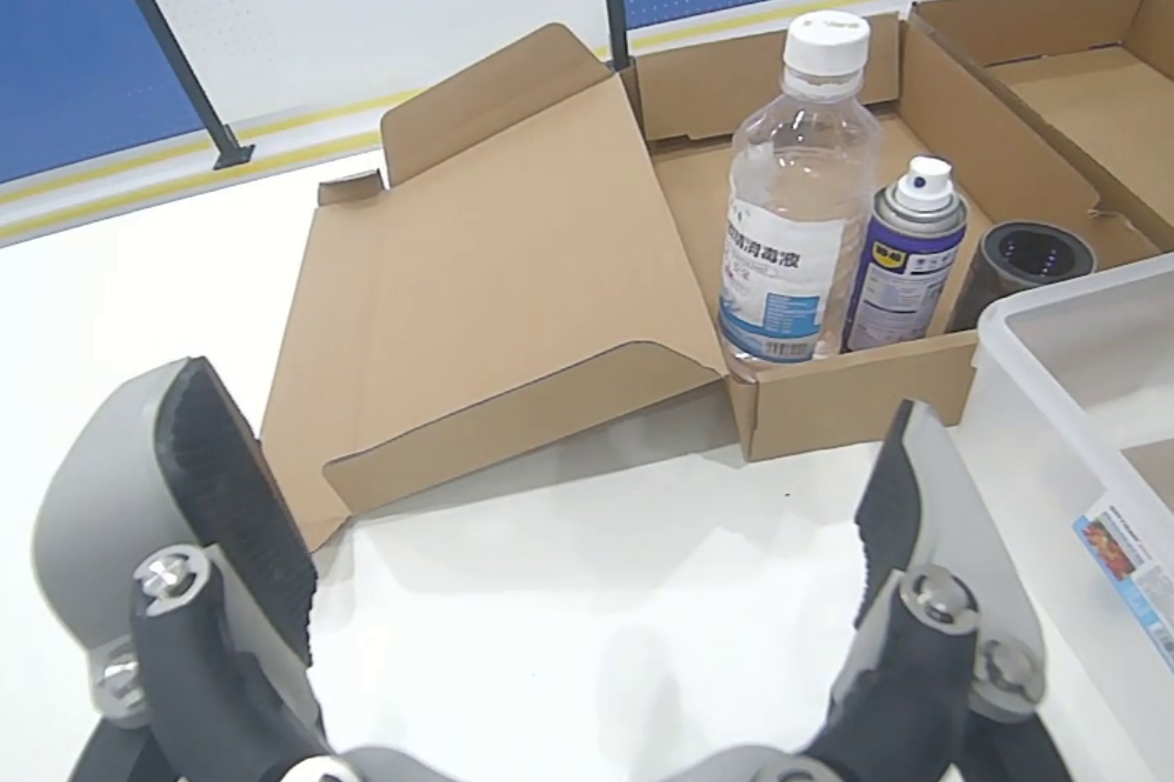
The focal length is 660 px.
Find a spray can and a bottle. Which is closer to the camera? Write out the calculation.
Spray can: at (907, 258), depth ~ 30.6 cm
Bottle: at (796, 219), depth ~ 27.7 cm
Comparison: 27.7 < 30.6
Closer to the camera: bottle
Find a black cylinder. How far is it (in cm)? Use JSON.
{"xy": [1035, 264], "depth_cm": 31.9}
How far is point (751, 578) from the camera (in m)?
0.298
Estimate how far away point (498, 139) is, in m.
0.507
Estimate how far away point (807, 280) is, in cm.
29.8
